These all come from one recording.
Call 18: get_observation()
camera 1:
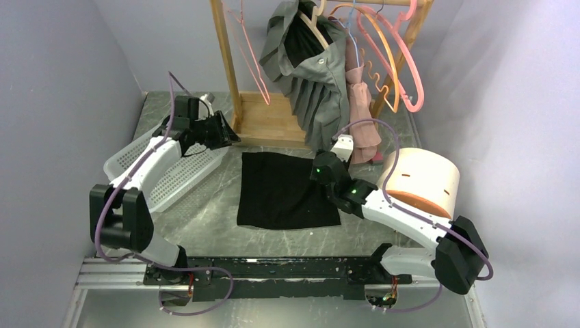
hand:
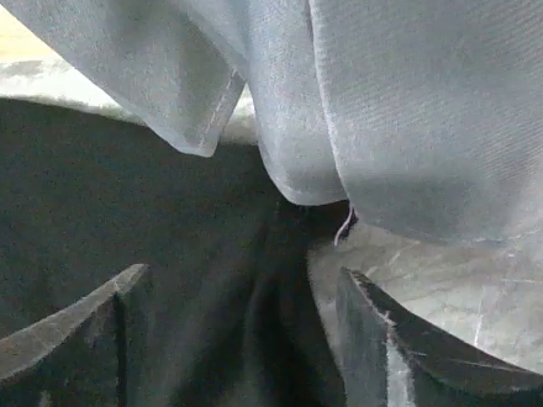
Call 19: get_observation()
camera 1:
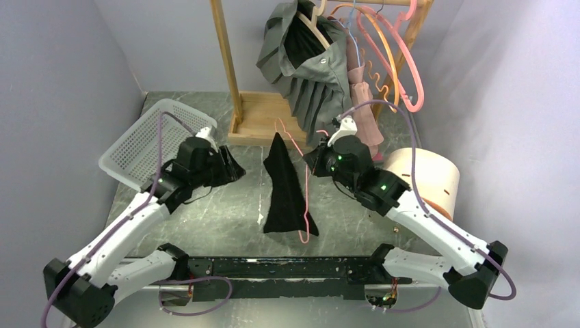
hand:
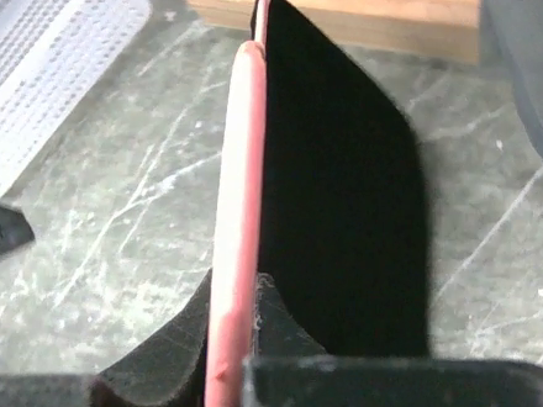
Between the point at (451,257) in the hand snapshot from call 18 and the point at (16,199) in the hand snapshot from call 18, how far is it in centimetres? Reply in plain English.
approx 24.9 cm
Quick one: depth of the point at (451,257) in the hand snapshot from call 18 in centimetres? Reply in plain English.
It's 27.8 cm away.
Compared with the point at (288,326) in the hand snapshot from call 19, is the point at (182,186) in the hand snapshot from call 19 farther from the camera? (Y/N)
Y.
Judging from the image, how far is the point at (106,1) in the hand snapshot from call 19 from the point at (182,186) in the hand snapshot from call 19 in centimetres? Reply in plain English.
Straight line: 18.2 cm.
